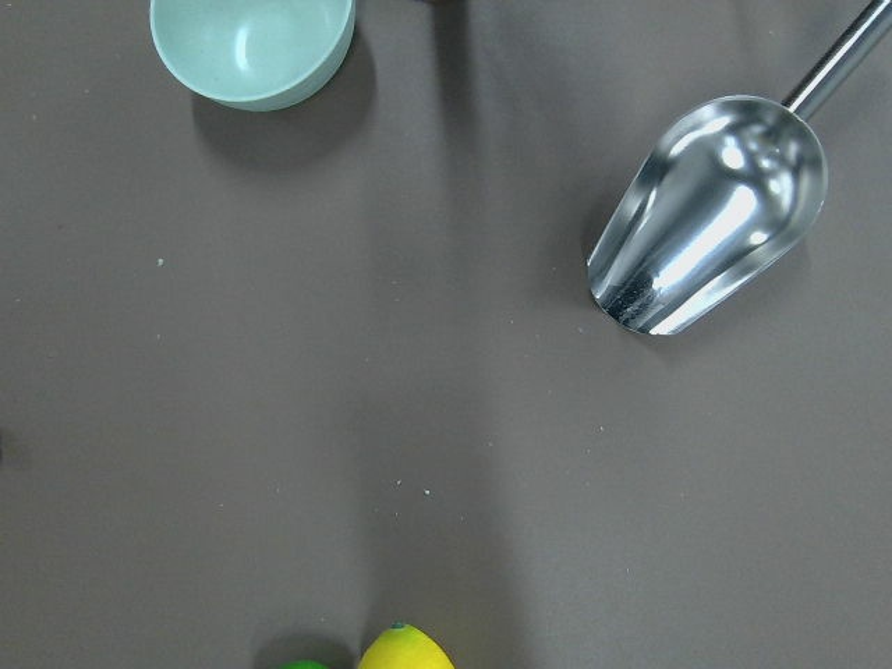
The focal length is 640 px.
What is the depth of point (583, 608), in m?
0.40
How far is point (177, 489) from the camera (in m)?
0.44
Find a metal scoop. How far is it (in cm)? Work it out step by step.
Location: (729, 188)
Edges: (707, 103), (806, 231)
Size in the image = sqrt((806 - 707)**2 + (231 - 103)**2) = 162 px
True size ~ 9.3 cm
Depth = focal length * true size / size in the image = 640 * 9.3 / 162 = 36.7 cm
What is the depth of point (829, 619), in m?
0.38
